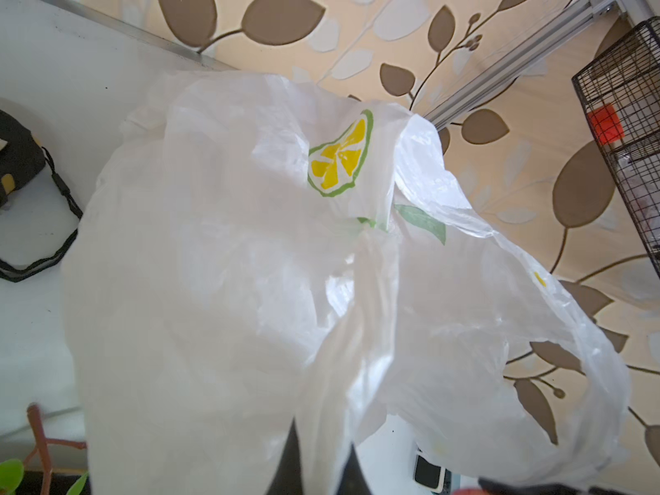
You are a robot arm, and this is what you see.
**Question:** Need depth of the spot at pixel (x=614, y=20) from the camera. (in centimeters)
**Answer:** 46.6 cm

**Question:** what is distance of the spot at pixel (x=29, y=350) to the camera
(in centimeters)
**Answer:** 19.7 cm

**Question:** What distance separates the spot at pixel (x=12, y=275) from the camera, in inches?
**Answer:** 7.8 in

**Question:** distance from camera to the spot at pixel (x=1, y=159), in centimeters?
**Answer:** 19.3 cm

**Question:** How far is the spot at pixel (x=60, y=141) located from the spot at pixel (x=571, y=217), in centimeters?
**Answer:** 73.9 cm

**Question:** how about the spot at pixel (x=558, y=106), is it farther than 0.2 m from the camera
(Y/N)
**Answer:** Y

